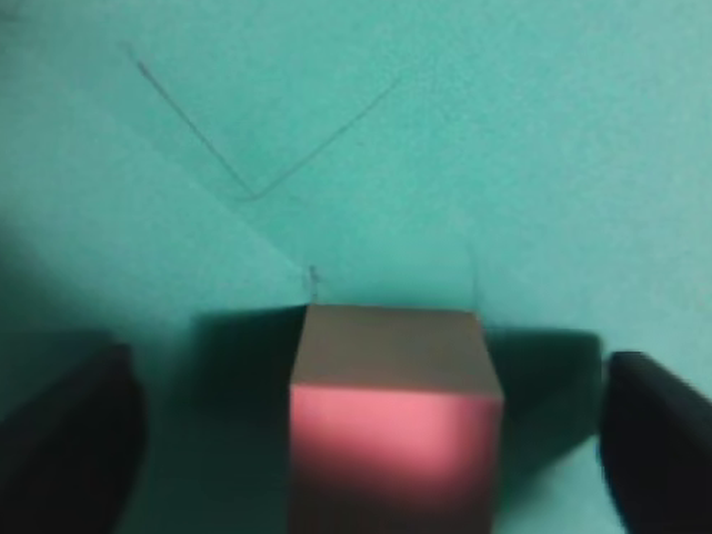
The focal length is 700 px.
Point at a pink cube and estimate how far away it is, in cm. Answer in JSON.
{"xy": [395, 401], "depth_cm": 9.6}
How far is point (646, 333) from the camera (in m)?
0.129
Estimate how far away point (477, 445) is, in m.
0.097
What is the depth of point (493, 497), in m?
0.098
